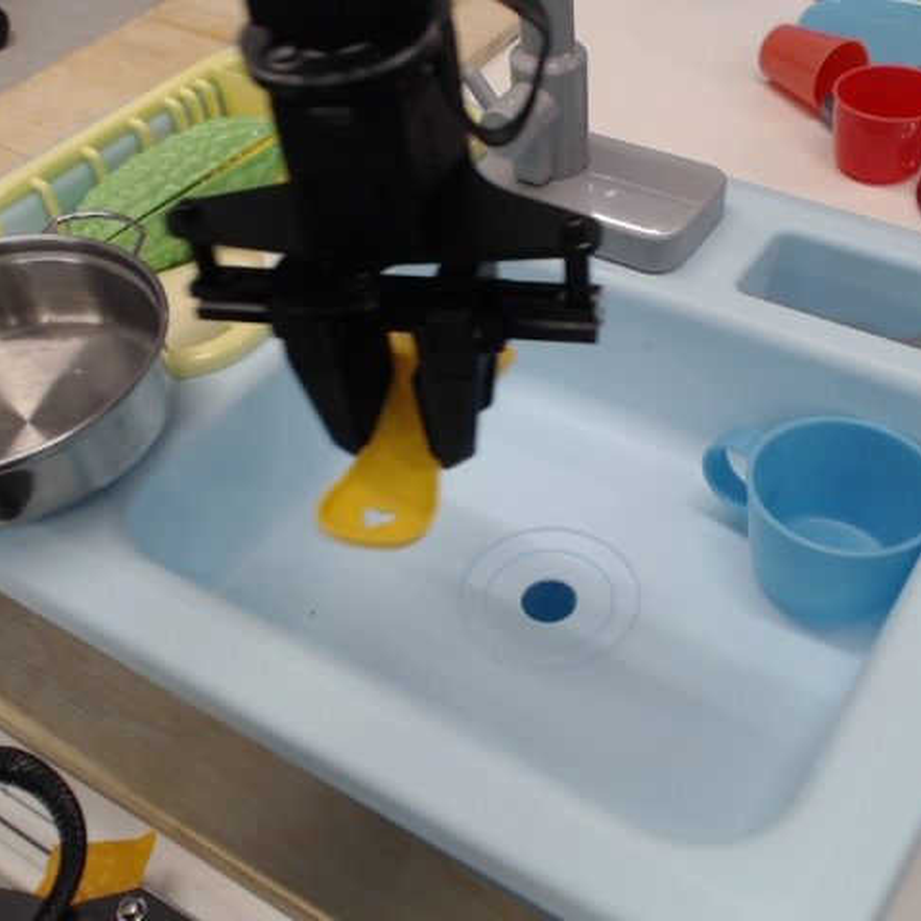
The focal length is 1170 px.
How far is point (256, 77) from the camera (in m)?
0.230
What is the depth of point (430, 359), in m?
0.274
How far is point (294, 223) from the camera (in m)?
0.269
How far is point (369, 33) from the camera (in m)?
0.222
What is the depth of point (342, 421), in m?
0.296
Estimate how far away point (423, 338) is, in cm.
27.0
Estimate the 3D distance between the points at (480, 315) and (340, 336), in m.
0.037
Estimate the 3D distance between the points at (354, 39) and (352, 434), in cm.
10.8
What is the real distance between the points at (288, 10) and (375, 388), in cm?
10.9
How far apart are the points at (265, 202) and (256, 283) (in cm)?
2.0
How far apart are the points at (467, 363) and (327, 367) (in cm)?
3.6
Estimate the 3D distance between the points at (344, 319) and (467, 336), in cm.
3.2
